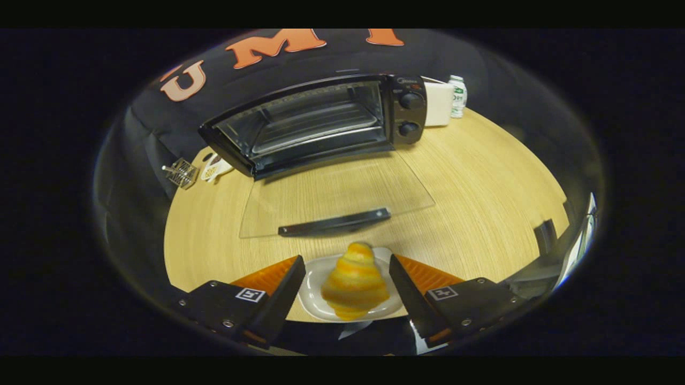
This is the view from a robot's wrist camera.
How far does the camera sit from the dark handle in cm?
25.4 cm or so.
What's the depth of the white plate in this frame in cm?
Close to 21.7 cm.
